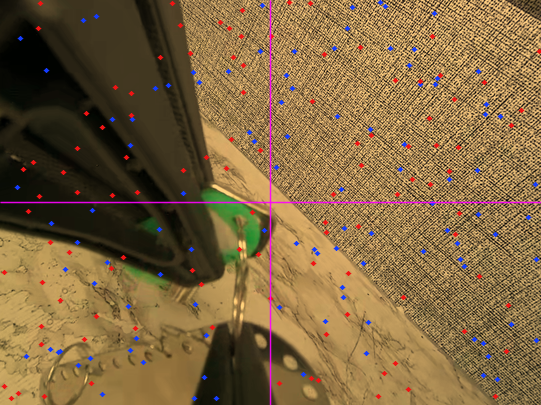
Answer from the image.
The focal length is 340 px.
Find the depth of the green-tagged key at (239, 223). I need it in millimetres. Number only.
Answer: 89
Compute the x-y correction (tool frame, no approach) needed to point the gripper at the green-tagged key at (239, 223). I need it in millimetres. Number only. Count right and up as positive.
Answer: 2, 32
